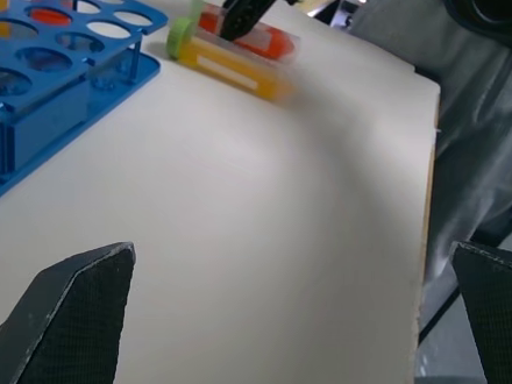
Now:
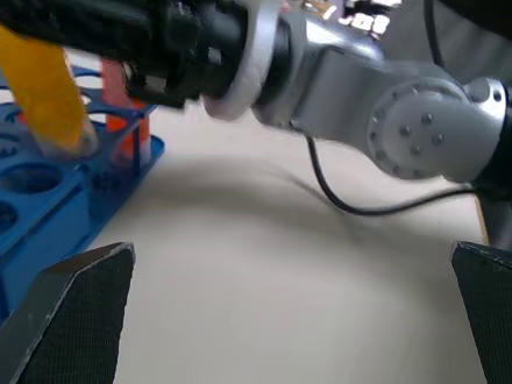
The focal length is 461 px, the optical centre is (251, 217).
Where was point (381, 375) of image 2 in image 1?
[307, 270]
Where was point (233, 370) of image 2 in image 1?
[188, 242]
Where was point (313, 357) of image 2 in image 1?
[255, 247]
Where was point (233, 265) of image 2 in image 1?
[204, 170]
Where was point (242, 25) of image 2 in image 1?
moved
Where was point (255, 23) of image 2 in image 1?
moved
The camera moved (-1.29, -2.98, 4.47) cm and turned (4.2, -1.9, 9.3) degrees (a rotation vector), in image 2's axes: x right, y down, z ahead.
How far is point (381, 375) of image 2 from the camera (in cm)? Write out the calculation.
In image 1: (307, 270)
Lens distortion: small
With the camera's turn undone = (307, 270) rotated by (-4.2, 1.9, -9.3) degrees = (334, 294)
Parallax in y = 294 − 375 = -81 px
Pixels from centre = 294 − 217 = 77 px
Depth = (focal length × move down − pixels from centre × move ahead) ÷ parallax = (461 × (-2.98) − 77 × 4.47) ÷ (-81) = (-1373.78 − 344.19) ÷ (-81) = -1717.97 ÷ (-81) = 21.2 cm
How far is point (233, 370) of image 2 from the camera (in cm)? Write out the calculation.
In image 1: (188, 242)
Lens distortion: small
With the camera's turn undone = (188, 242) rotated by (-4.2, 1.9, -9.3) degrees = (211, 284)
Parallax in y = 284 − 370 = -86 px
Pixels from centre = 284 − 217 = 67 px
Depth = (focal length × move down − pixels from centre × move ahead) ÷ parallax = (461 × (-2.98) − 67 × 4.47) ÷ (-86) = (-1373.78 − 299.49) ÷ (-86) = -1673.27 ÷ (-86) = 19.5 cm
